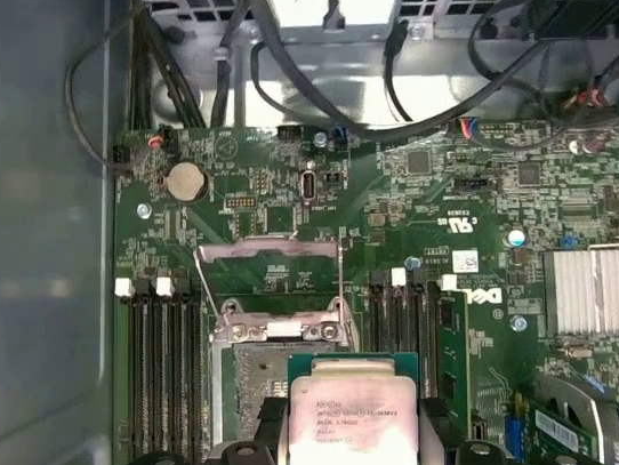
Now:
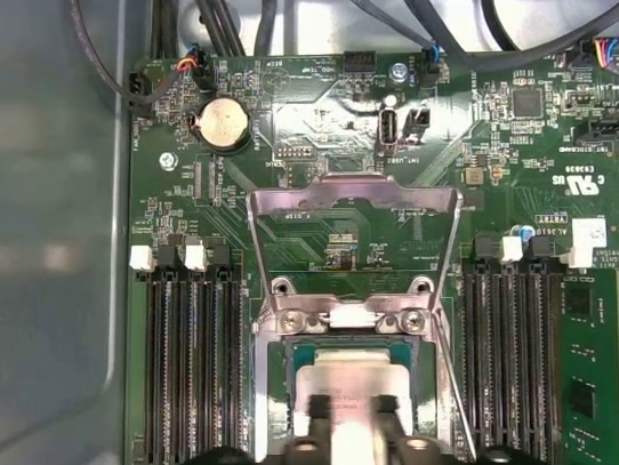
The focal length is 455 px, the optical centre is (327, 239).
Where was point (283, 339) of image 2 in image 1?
[233, 346]
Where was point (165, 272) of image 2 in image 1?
[141, 297]
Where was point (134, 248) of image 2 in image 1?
[117, 280]
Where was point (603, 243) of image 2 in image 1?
[476, 269]
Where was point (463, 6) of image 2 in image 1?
[377, 82]
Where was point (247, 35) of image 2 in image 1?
[206, 105]
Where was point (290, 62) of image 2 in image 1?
[237, 132]
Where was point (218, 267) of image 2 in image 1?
[181, 294]
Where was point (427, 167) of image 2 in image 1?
[342, 213]
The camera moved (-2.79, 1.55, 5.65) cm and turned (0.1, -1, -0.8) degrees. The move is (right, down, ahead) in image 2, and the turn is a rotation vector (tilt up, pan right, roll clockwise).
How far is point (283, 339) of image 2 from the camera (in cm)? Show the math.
In image 1: (233, 346)
Lens distortion: small
Corrected for the turn = (233, 346) rotated by (-0.1, 1, 0.8) degrees = (240, 345)
Shift in x = 240 - 283 = -43 px
Pixels from centre = 240 - 327 = -87 px
Depth = (focal length · move right - pixels from centre · move ahead) / shift = (455 · (-2.79) - (-87) · 5.65) / (-43) = (-1269.45 - (-491.55)) / (-43) = -777.9 / (-43) = 18.1 cm
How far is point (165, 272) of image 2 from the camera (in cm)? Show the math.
In image 1: (141, 297)
Lens distortion: small
Corrected for the turn = (141, 297) rotated by (-0.1, 1, 0.8) degrees = (149, 295)
Shift in y = 295 - 272 = 23 px
Pixels from centre = 295 - 239 = 56 px
Depth = (focal length · move down - pixels from centre · move ahead) / shift = (455 · 1.55 - 56 · 5.65) / 23 = (705.25 - 316.4) / 23 = 388.85 / 23 = 16.9 cm
